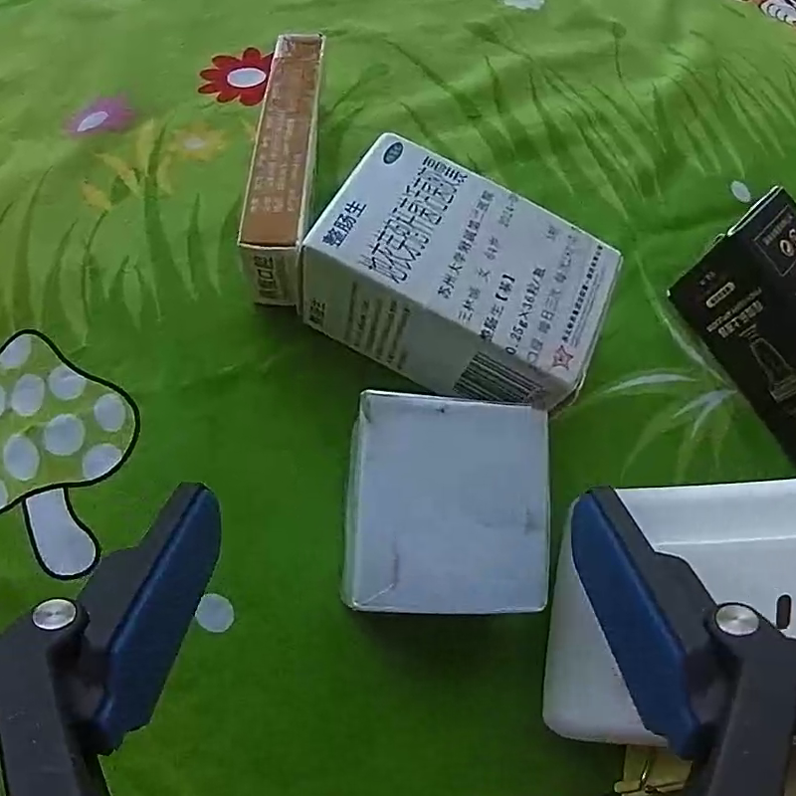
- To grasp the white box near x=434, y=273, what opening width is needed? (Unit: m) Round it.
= 0.07
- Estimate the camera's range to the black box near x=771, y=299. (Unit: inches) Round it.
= 6
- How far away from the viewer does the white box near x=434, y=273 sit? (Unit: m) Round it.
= 0.13
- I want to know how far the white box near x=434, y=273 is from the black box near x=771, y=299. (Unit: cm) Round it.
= 10
